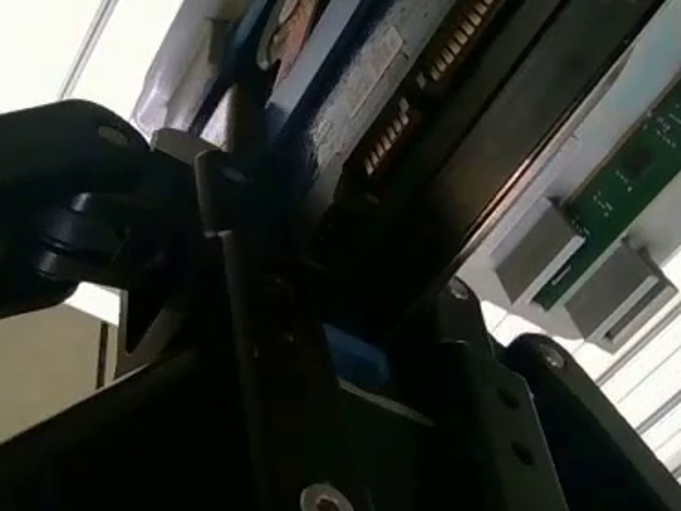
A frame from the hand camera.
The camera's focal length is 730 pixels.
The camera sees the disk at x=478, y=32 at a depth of 4 in.
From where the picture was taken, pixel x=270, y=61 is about 7 in away.
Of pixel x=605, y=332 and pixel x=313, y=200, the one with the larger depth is pixel x=605, y=332.
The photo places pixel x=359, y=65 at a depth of 5 in.
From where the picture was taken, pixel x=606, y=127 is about 10 in away.
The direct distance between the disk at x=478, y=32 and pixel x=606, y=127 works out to 7 in.
